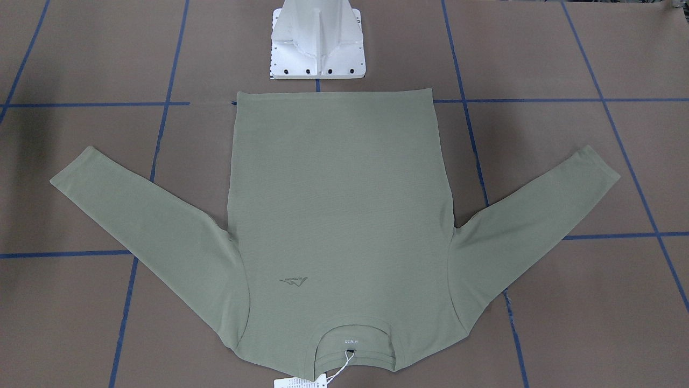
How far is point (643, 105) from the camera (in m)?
1.05
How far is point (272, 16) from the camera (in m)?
1.12
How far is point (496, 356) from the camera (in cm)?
74.9
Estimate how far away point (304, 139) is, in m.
0.94
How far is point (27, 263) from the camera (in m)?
0.78
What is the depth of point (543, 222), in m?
0.88
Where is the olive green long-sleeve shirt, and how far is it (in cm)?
(341, 216), 86.0 cm
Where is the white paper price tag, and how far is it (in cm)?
(321, 381), 71.5 cm
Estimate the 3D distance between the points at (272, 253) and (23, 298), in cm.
50.4
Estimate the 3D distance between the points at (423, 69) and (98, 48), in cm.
91.6
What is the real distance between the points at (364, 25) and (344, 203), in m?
0.58
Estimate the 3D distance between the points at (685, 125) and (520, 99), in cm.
45.3
